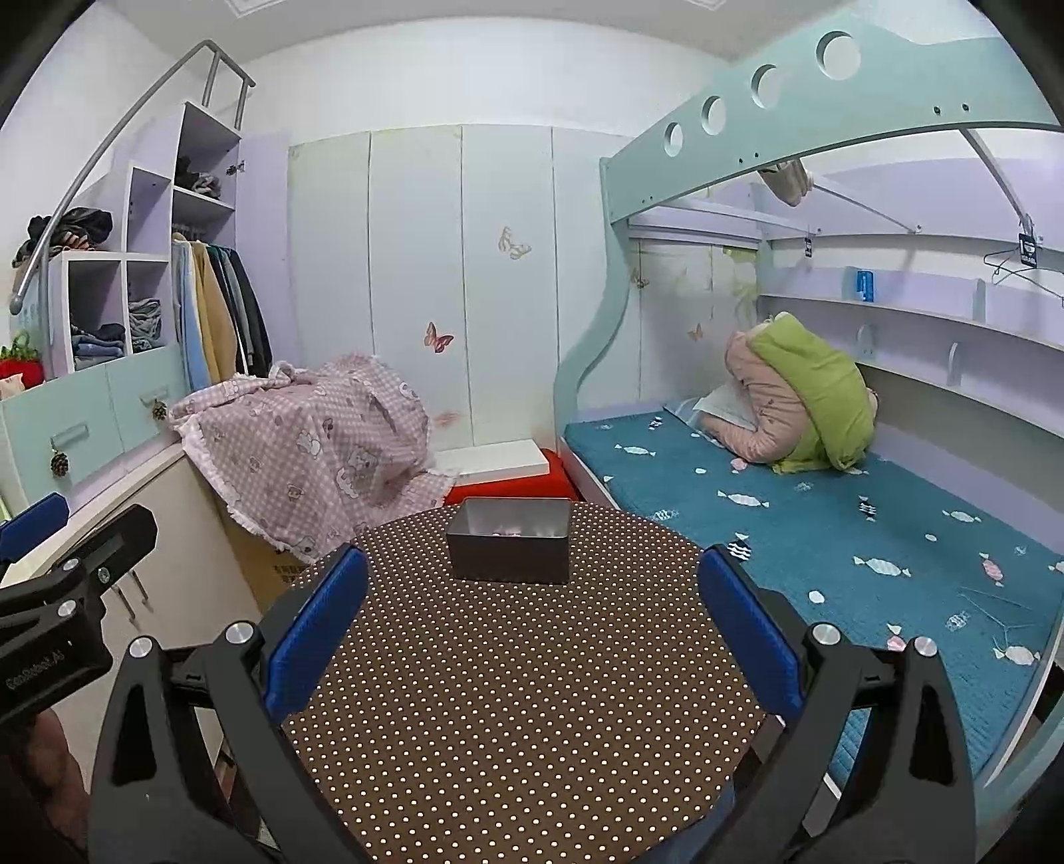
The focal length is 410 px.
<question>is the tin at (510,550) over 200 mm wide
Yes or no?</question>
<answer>no</answer>
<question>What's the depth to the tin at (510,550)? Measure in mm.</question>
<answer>approx. 452 mm</answer>
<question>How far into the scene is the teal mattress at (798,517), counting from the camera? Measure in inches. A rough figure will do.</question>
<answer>approx. 39 in</answer>
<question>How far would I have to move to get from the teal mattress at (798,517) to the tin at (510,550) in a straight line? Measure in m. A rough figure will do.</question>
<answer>approx. 0.97 m</answer>
